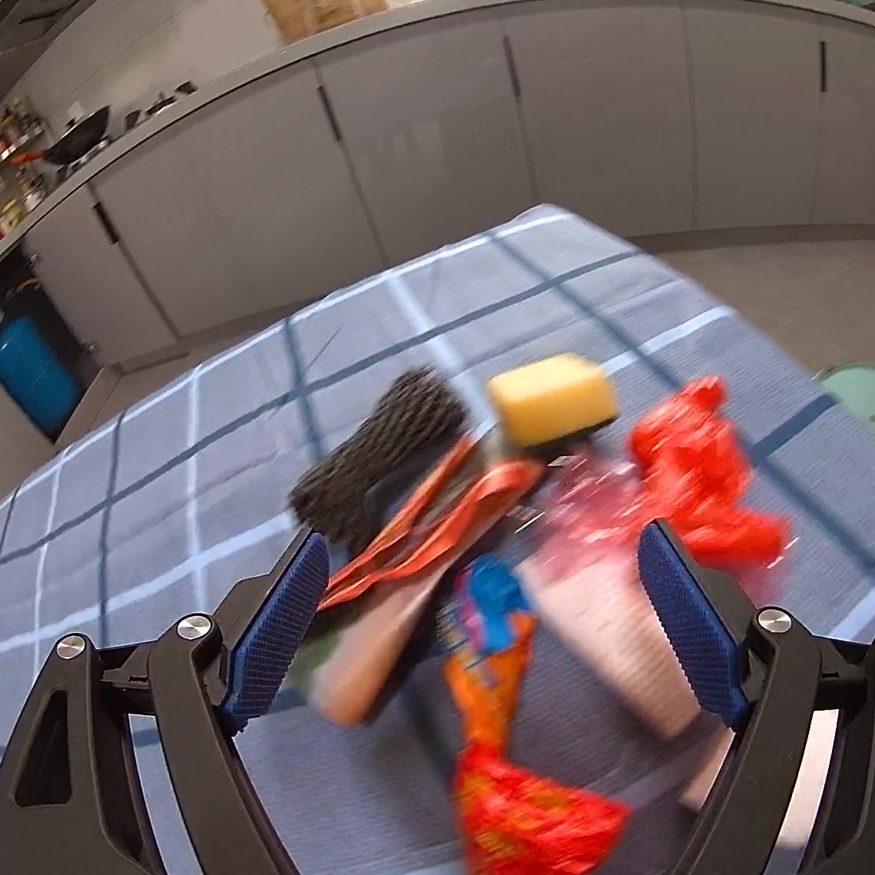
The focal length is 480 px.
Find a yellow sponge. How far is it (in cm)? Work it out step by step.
Pixel: (551, 397)
Opposite edges: (497, 419), (609, 381)
Apparent size = √((609 − 497)² + (419 − 381)²) = 118 px
True size ≈ 5.6 cm
Distance = focal length × true size ÷ apparent size = 480 × 5.6 ÷ 118 = 22.8 cm
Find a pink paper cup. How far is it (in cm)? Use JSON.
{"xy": [608, 616], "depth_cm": 17.2}
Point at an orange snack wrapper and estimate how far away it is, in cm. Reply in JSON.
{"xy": [508, 770], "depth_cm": 13.5}
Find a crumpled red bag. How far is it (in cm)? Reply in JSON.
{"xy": [704, 478], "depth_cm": 16.2}
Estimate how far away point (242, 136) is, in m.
0.928
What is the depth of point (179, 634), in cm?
6.5
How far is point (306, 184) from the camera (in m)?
1.046
